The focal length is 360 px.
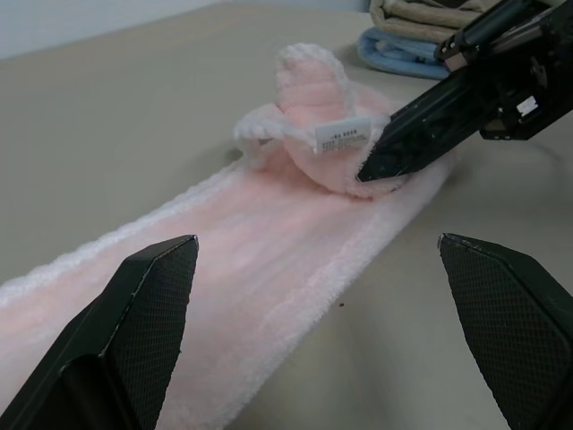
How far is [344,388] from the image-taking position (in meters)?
0.126

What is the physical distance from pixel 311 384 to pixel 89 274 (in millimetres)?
112

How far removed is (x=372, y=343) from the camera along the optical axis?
13.8cm

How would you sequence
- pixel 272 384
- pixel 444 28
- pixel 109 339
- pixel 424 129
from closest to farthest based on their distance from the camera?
1. pixel 109 339
2. pixel 272 384
3. pixel 424 129
4. pixel 444 28

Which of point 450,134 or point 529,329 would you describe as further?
point 450,134

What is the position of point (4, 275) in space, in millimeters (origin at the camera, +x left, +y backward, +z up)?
(143, -176, -30)

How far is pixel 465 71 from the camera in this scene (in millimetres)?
164

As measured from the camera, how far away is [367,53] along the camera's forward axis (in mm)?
394

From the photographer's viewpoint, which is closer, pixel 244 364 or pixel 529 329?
pixel 529 329

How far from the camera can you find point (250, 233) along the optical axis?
180 millimetres

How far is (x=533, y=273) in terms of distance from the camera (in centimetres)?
7.1

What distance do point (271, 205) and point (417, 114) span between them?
0.290ft

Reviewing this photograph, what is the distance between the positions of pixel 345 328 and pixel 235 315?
0.045 metres

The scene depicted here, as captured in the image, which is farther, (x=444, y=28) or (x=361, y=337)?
(x=444, y=28)

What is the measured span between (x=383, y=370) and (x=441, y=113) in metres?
0.121

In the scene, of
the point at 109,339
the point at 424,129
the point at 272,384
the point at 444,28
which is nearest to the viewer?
the point at 109,339

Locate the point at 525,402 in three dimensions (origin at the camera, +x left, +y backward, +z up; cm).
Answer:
(-4.5, -6.6, -3.5)

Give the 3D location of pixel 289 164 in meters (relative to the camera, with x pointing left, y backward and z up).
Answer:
(-0.002, -0.215, 0.032)

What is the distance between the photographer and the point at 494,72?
0.516 ft

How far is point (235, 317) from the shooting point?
0.458 feet

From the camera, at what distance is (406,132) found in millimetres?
175

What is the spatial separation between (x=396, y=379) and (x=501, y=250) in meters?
0.070

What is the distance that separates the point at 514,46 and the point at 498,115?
0.031 meters
